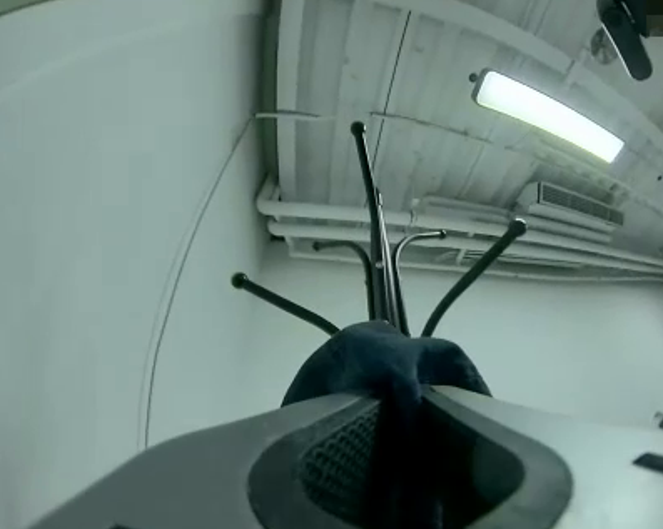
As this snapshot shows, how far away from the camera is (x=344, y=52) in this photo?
1140 mm

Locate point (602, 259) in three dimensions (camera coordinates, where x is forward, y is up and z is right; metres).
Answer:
(1.660, 0.043, 2.748)

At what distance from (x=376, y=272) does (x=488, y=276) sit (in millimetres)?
1929

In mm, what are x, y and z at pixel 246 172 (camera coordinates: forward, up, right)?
(1370, 497, -482)

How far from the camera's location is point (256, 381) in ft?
4.61

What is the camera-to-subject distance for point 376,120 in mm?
1424

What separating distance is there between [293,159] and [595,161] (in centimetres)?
210.5

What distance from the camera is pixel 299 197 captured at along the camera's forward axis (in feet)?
6.41

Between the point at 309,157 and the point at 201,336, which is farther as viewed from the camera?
the point at 309,157

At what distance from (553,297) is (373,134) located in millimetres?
2108

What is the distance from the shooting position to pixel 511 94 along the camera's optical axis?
891mm

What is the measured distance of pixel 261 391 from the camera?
1375 mm

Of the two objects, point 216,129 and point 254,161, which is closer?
point 216,129

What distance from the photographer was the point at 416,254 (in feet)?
6.23

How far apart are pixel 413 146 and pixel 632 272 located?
3.42 metres

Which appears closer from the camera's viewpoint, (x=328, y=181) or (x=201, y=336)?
(x=201, y=336)

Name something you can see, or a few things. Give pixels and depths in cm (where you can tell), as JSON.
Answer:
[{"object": "cap", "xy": [381, 362]}, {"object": "black coat stand", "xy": [378, 241], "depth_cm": 37.8}]

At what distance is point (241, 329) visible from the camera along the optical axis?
1446mm
